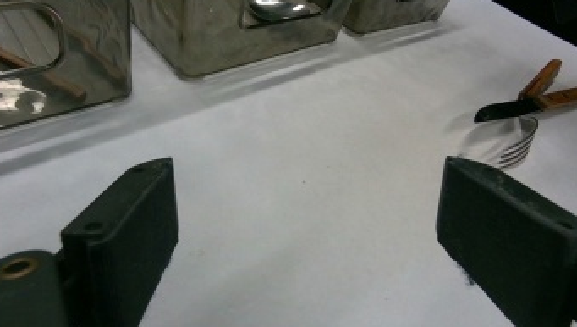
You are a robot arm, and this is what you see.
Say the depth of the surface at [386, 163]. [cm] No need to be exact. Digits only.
23
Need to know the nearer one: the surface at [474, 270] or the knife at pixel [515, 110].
surface at [474, 270]
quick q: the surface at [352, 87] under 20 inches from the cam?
Yes
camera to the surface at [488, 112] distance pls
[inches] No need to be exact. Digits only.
10
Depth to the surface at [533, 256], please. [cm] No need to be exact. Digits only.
7
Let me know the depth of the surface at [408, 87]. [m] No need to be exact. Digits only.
0.30
